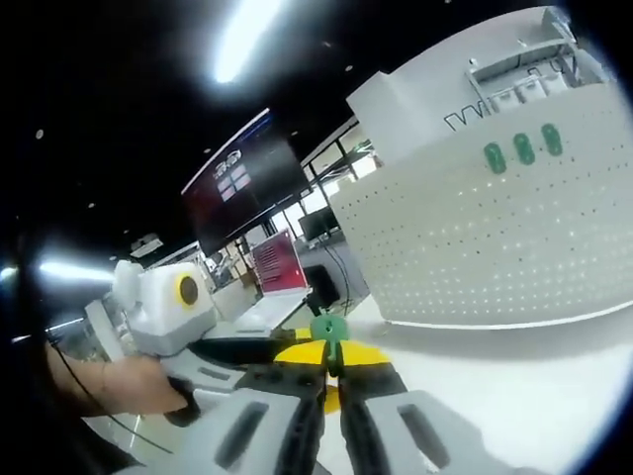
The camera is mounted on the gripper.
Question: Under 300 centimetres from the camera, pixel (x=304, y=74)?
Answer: Yes.

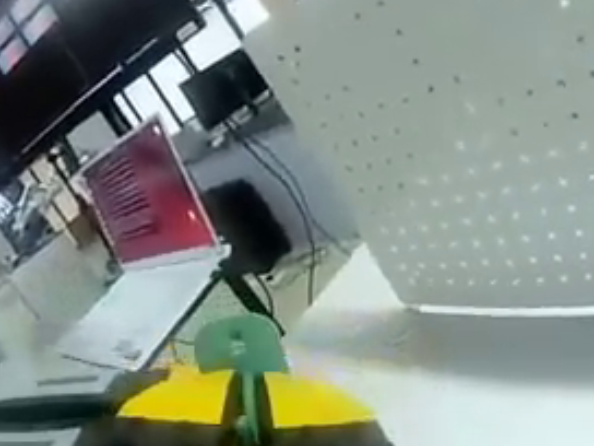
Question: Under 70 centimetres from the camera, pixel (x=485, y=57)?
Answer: Yes.

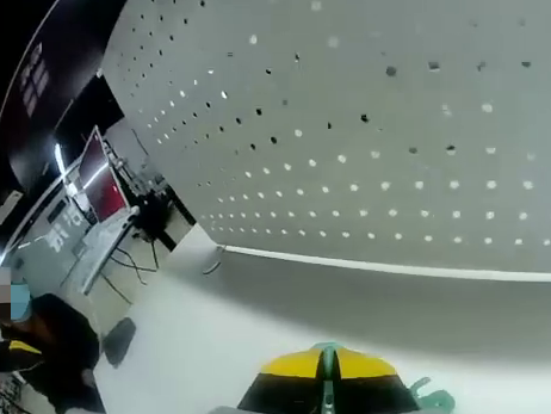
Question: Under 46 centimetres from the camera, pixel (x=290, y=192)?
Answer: Yes.

